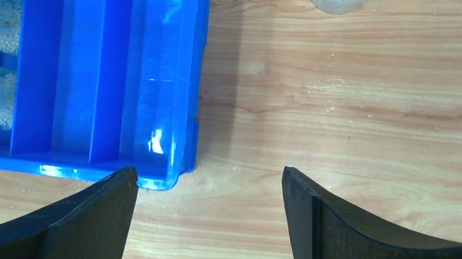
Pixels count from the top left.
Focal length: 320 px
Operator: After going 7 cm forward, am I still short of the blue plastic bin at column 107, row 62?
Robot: yep
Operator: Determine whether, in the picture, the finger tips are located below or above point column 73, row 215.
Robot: above
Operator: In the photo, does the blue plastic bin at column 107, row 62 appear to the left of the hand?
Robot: yep
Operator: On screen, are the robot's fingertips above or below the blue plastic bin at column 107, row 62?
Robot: below
